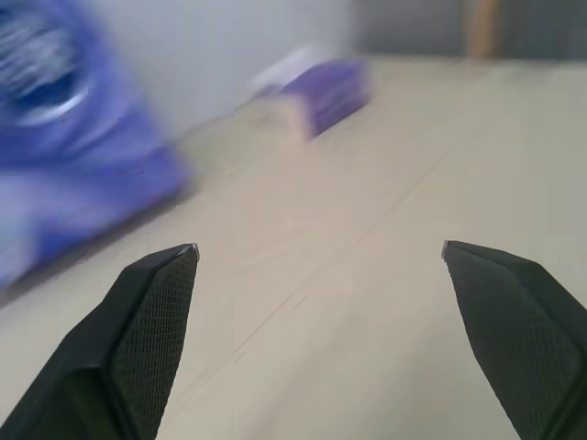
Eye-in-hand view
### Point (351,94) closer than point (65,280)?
No

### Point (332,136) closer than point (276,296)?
No

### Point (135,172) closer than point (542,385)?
No

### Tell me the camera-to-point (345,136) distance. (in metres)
Somewhere near 0.463 m.

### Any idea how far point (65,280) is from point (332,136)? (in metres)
Best guess: 0.342 m.

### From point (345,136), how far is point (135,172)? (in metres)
Approximately 0.255 m.

